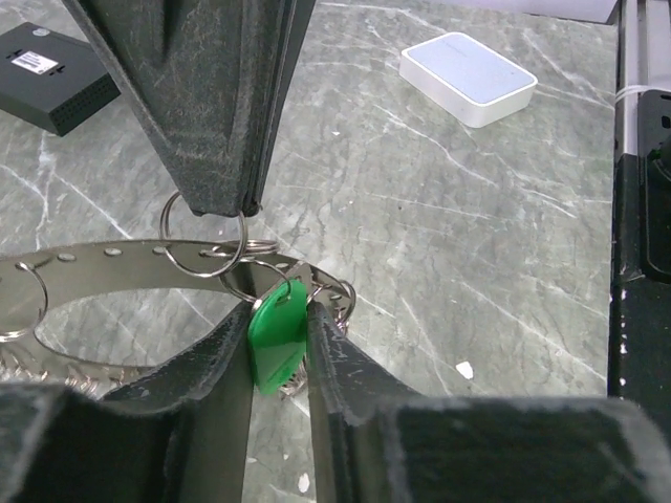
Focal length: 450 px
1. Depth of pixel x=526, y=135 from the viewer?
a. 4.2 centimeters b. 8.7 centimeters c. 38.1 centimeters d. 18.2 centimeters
c
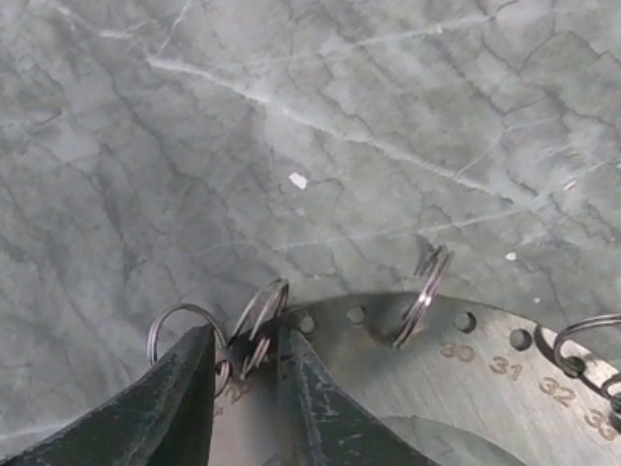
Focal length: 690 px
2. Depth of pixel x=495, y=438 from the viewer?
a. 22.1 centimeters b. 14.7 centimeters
b
